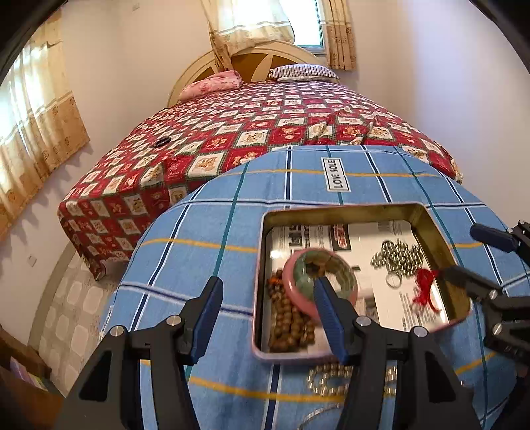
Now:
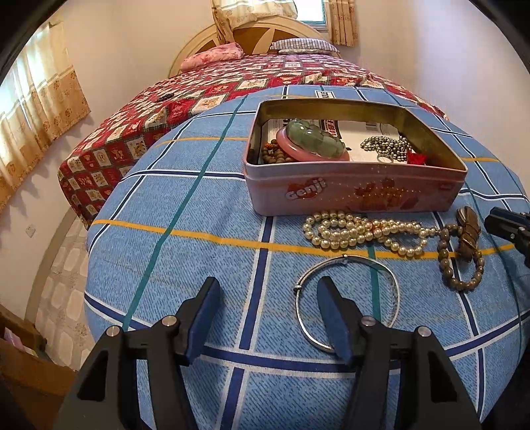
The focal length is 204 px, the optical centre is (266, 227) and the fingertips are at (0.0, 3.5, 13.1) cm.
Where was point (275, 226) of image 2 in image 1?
[282, 375]
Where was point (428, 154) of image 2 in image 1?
[438, 265]
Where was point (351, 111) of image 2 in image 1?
[363, 215]
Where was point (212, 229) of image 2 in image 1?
[227, 380]
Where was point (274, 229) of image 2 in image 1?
[280, 379]
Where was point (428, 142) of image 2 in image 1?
[440, 250]
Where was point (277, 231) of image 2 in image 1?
[283, 380]
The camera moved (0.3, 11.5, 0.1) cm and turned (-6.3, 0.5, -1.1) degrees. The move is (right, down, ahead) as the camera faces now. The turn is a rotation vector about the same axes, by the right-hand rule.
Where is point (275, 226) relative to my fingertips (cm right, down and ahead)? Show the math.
Match in image 1: (282, 375)
Lens distortion: too large to triangulate
Estimated depth ~ 15.4 cm
Right of the camera = (x - centre x) * depth / focal length = (275 - 266) * 15.4 / 204 = 0.7 cm
Down from the camera = (y - centre y) * depth / focal length = (226 - 227) * 15.4 / 204 = -0.1 cm
Offset = (right, down, depth) - fingertips = (0.7, -0.1, 15.4) - (0.0, 3.5, 13.1) = (0.7, -3.6, 2.3) cm
If I closed now, would that point be between the fingertips? no
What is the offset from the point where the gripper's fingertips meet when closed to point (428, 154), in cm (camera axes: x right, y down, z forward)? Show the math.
Match in image 1: (438, 265)
Lens distortion: too large to triangulate
Estimated depth ~ 17.1 cm
Right of the camera ~ 18.9 cm
Down from the camera ~ -8.6 cm
Offset = (right, down, depth) - fingertips = (18.9, -8.6, 17.1) - (0.0, 3.5, 13.1) = (18.9, -12.1, 4.0) cm
If I closed now, would that point be between the fingertips? no
